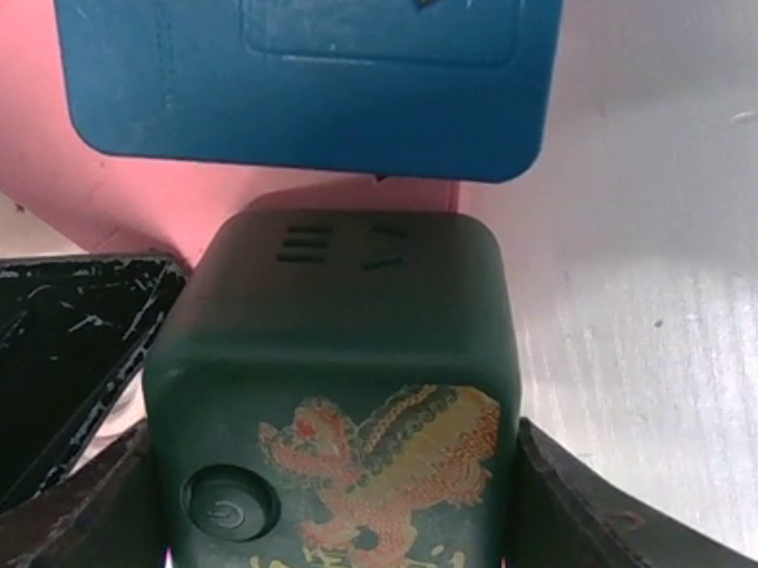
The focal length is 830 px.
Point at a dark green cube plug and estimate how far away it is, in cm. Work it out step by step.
Position in the image: (330, 377)
Endpoints: (149, 414), (517, 420)
Span in the image = √((517 − 149)² + (420 − 414)²) = 368 px
True span ≈ 5.3 cm
Distance from the camera = focal length × true span / span in the image = 830 × 5.3 / 368 = 12.0 cm
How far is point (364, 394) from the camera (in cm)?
11.7
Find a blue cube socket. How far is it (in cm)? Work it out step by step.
Position in the image: (307, 14)
Endpoints: (60, 27), (557, 27)
Span in the image = 557 − 60 = 497 px
True span ≈ 7.3 cm
Distance from the camera = focal length × true span / span in the image = 830 × 7.3 / 497 = 12.2 cm
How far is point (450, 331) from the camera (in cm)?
12.0
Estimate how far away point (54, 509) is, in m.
0.101
